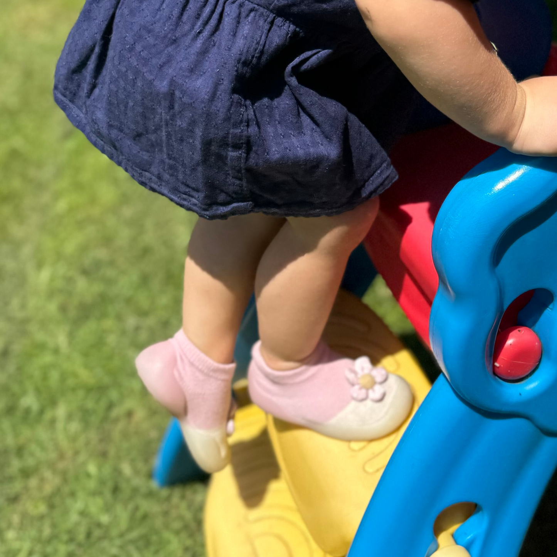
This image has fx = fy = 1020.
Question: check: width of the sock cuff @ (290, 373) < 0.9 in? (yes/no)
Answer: No.

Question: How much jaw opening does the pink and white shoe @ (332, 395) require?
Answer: 2.5 in.

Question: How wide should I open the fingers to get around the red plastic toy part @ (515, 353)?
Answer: 1.4 in.

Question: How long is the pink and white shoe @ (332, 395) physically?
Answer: 5.1 in.

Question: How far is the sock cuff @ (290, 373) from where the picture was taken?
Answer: 31.8 in.

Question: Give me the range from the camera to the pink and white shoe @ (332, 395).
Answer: 31.7 in.

